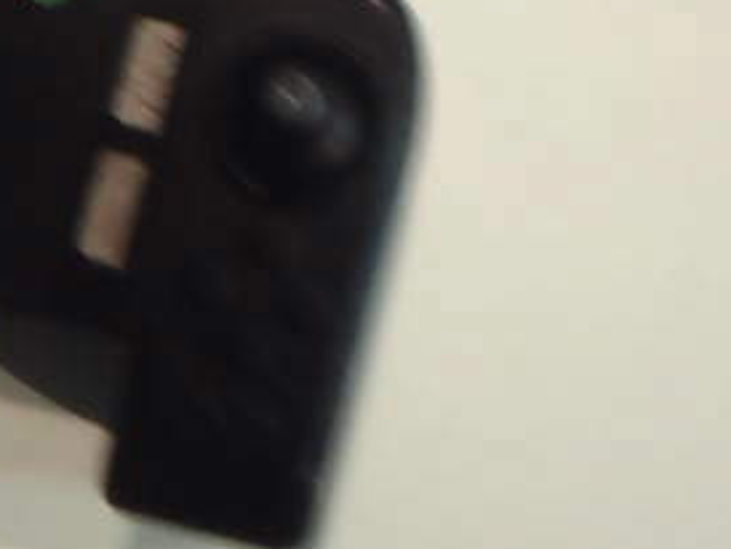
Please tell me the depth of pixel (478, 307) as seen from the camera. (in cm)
25

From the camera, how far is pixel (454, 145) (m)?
0.24

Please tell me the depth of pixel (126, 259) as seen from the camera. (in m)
0.21

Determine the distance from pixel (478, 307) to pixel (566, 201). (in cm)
3

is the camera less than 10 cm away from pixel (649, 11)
no

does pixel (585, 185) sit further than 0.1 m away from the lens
yes

